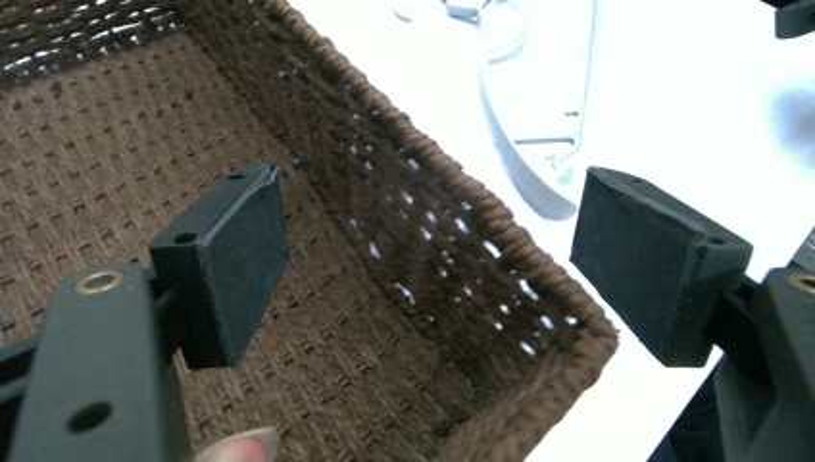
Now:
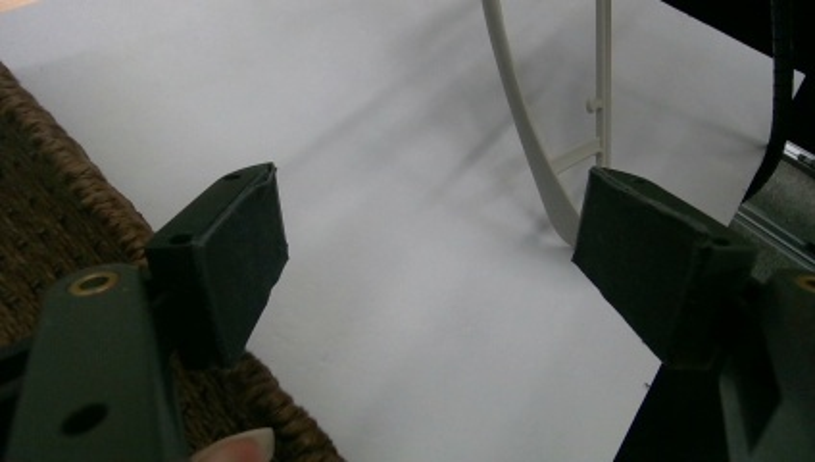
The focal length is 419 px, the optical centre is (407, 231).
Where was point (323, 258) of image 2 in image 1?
hidden
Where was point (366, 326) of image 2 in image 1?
hidden
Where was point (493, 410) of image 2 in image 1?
hidden
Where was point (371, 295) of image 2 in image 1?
hidden
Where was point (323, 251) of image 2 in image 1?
hidden
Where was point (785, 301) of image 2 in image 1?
on the gripper
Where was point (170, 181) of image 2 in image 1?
hidden
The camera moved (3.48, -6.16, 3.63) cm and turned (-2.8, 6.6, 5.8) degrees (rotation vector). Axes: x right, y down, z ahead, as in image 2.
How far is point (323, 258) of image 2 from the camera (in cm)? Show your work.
Same point in image 1: hidden, so can't triangulate
Depth by eye ≈ 24.6 cm
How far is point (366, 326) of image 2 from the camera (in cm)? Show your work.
Same point in image 1: hidden, so can't triangulate
Depth by eye ≈ 23.0 cm
